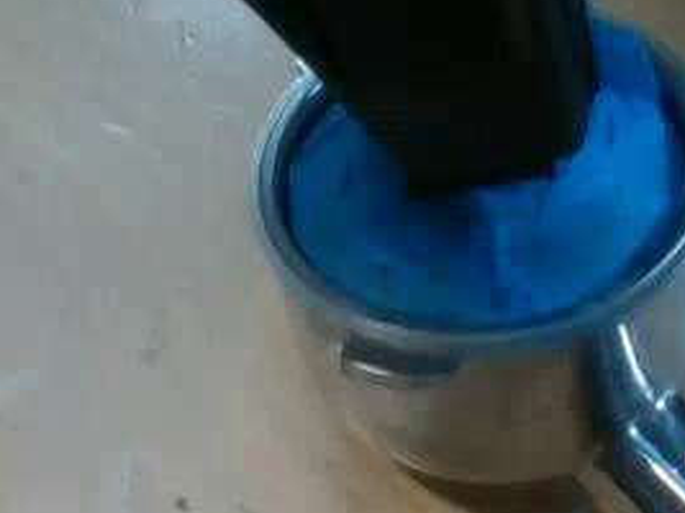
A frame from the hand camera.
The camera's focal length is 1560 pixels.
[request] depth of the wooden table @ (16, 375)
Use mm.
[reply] It's 235 mm away.
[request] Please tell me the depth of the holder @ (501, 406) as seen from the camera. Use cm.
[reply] Roughly 18.7 cm.
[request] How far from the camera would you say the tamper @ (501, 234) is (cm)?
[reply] Maybe 18.3 cm.
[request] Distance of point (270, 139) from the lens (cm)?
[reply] Looks like 20.0 cm.
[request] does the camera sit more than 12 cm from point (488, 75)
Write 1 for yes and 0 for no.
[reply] 1
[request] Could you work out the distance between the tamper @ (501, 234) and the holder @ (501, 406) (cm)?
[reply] About 2.1 cm.
